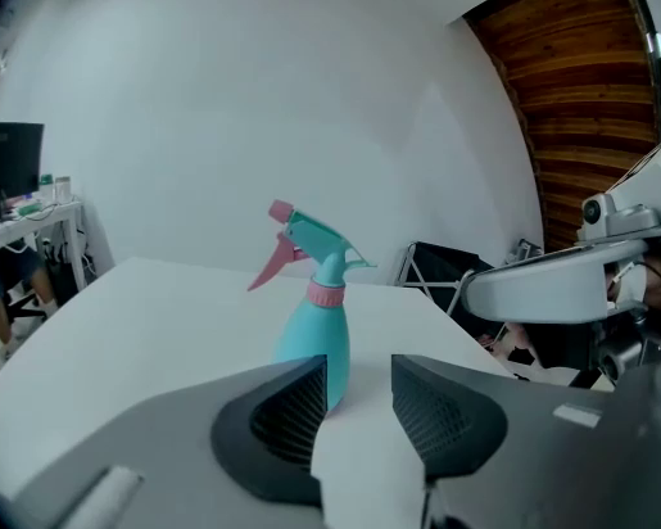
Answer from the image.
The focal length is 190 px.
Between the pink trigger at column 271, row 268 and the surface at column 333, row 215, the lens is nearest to the pink trigger at column 271, row 268.
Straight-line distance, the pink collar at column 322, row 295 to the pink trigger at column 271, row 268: four centimetres.
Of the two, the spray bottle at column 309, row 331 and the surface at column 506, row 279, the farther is the spray bottle at column 309, row 331.
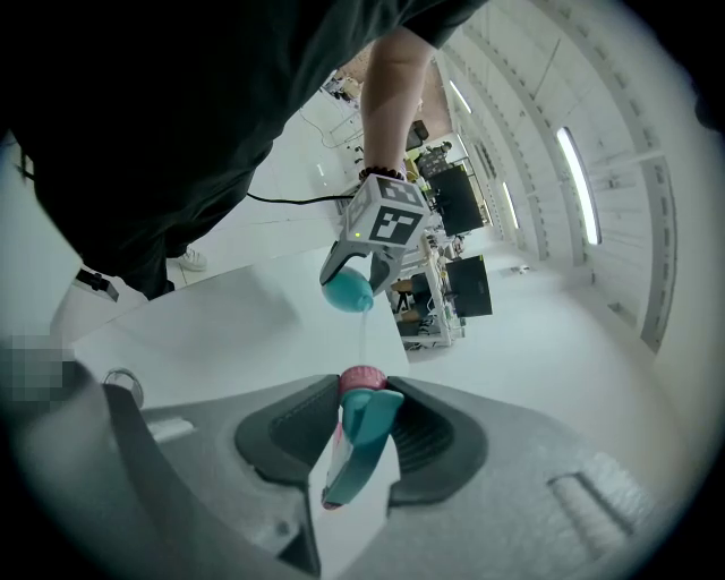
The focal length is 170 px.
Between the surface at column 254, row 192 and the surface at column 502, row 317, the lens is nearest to the surface at column 254, row 192.
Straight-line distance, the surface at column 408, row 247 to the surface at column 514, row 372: one hundred fifty-seven centimetres.
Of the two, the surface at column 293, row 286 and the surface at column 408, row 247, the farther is the surface at column 293, row 286.
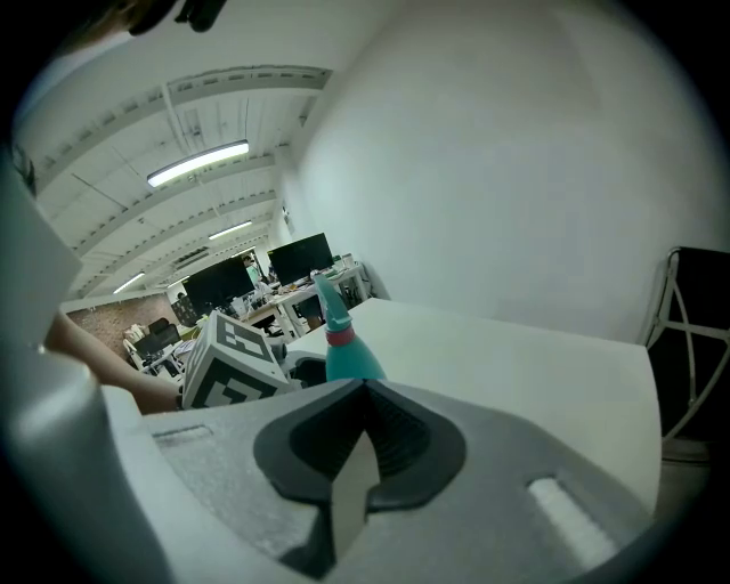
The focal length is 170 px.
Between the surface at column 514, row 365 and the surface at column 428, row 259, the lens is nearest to the surface at column 514, row 365.
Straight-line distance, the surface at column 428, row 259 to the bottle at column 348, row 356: one hundred eighteen centimetres.
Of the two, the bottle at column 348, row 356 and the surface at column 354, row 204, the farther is the surface at column 354, row 204.
